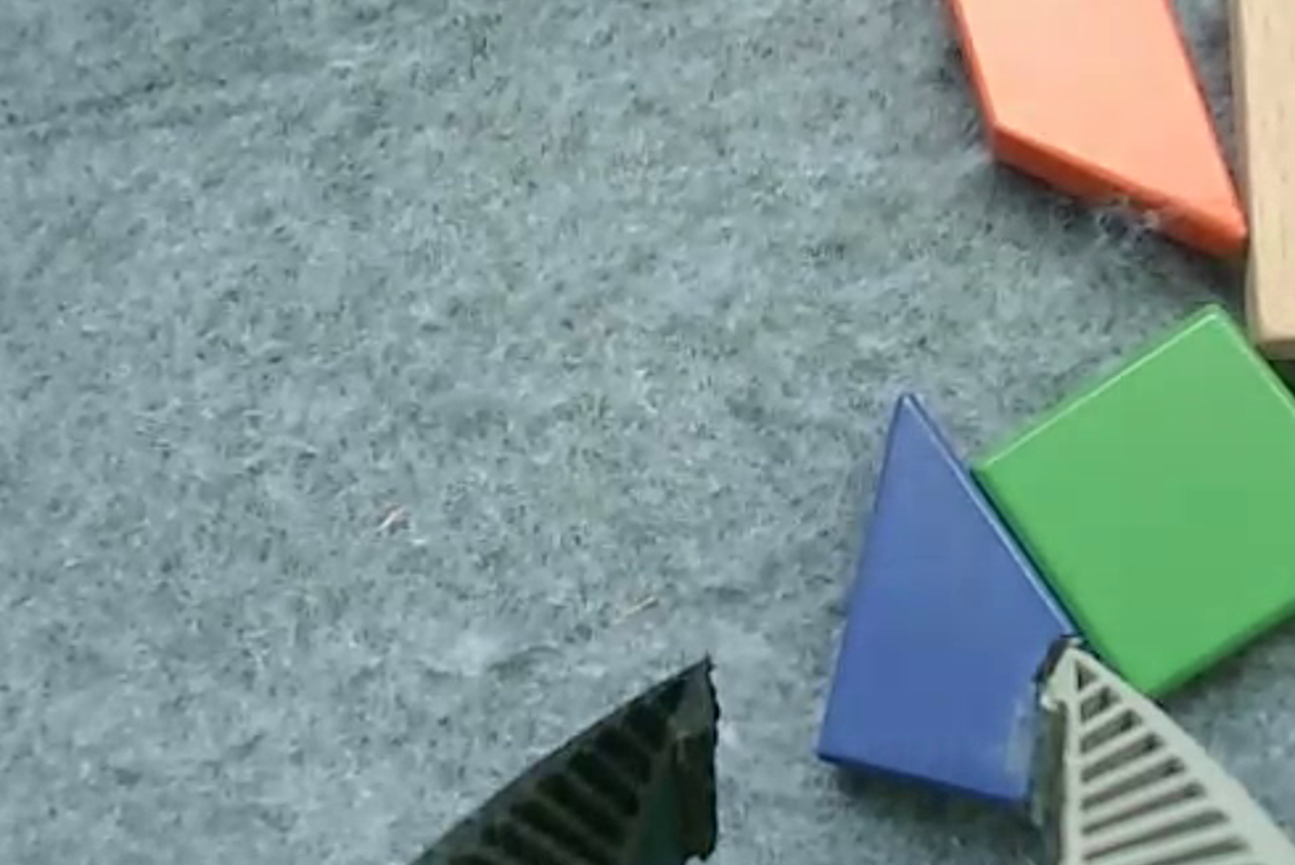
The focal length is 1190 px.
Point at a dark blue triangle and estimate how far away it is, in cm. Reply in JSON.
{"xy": [936, 617], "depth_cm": 14.2}
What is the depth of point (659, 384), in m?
0.167
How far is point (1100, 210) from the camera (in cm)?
15.1
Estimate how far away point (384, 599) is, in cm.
17.1
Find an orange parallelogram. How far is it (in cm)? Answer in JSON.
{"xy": [1076, 54], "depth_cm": 15.0}
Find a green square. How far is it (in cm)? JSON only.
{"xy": [1180, 503], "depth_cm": 13.7}
